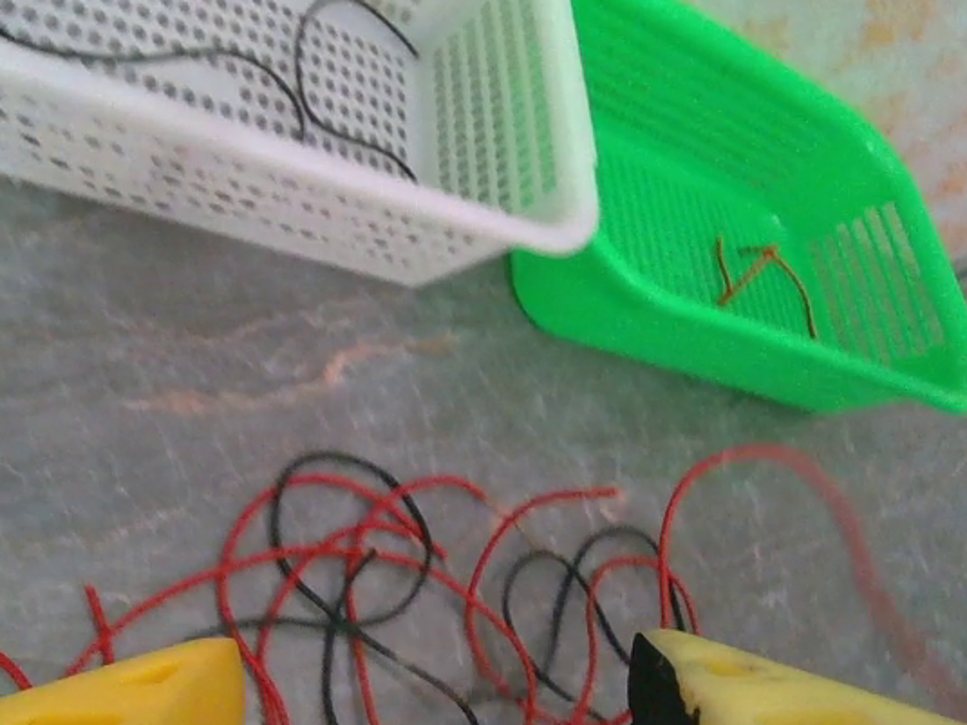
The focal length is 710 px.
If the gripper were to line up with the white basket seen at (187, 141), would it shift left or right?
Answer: Left, that's it.
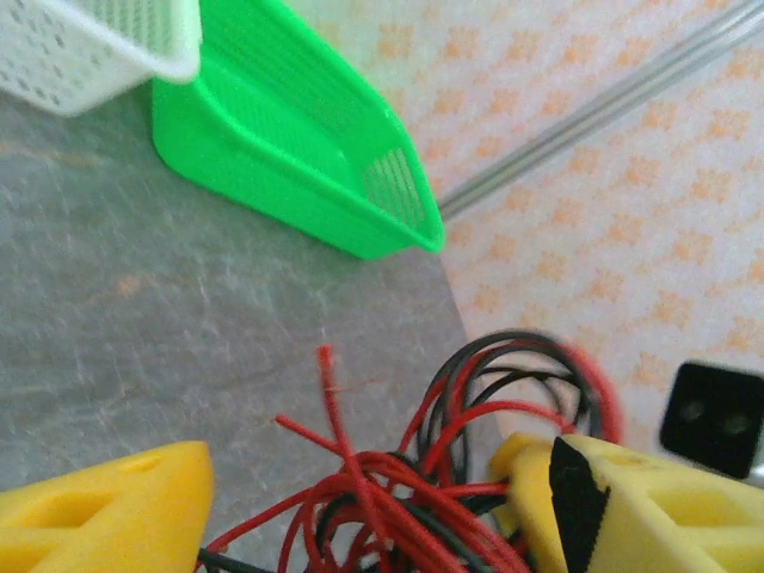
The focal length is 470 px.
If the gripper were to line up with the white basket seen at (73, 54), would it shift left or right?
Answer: Left, that's it.
